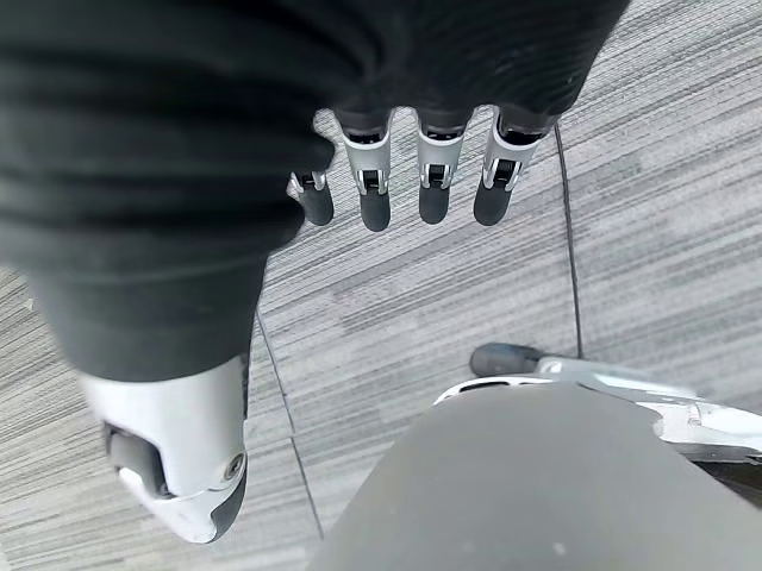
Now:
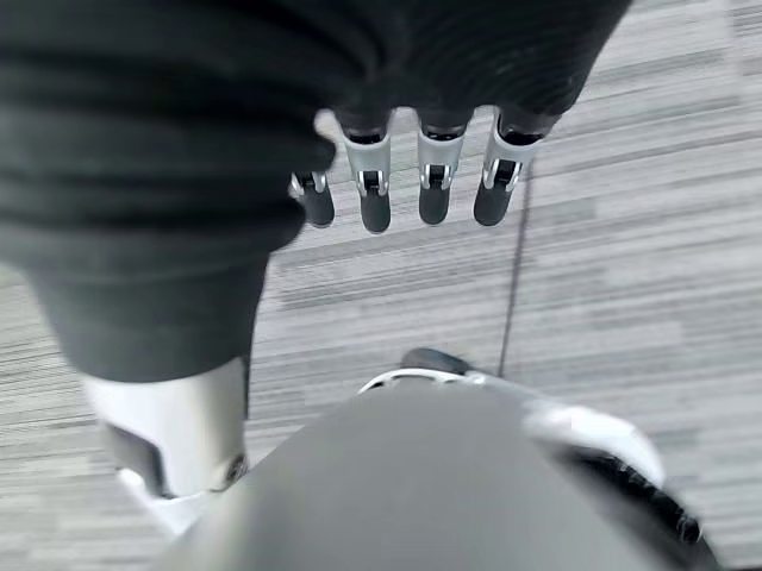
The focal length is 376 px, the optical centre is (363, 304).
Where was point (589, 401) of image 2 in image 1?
[690, 365]
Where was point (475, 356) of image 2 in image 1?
[547, 341]
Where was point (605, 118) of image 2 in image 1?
[625, 71]
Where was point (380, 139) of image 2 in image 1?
on the gripper
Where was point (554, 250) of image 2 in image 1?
[606, 214]
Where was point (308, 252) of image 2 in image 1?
[360, 275]
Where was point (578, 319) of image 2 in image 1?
[652, 279]
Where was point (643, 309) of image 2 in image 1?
[724, 253]
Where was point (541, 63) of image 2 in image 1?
on the gripper
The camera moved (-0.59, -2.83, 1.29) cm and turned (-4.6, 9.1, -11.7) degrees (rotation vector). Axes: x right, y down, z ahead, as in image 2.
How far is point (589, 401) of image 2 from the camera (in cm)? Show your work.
Same point in image 1: (690, 365)
Lens distortion: small
Corrected for the turn = (690, 365) rotated by (4.6, -9.1, 11.7) degrees = (580, 381)
Shift in y = 381 - 401 = -20 px
Pixels from centre = 381 - 304 = 77 px
Depth = (focal length · move down - pixels from centre · move ahead) / shift = (376 · (-2.83) - 77 · 1.29) / (-20) = (-1064.08 - 99.33) / (-20) = -1163.41 / (-20) = 58.2 cm
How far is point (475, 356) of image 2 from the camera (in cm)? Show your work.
Same point in image 1: (547, 341)
Lens distortion: small
Corrected for the turn = (547, 341) rotated by (4.6, -9.1, 11.7) degrees = (470, 338)
Shift in y = 338 - 356 = -18 px
Pixels from centre = 338 - 304 = 34 px
Depth = (focal length · move down - pixels from centre · move ahead) / shift = (376 · (-2.83) - 34 · 1.29) / (-18) = (-1064.08 - 43.86) / (-18) = -1107.94 / (-18) = 61.6 cm
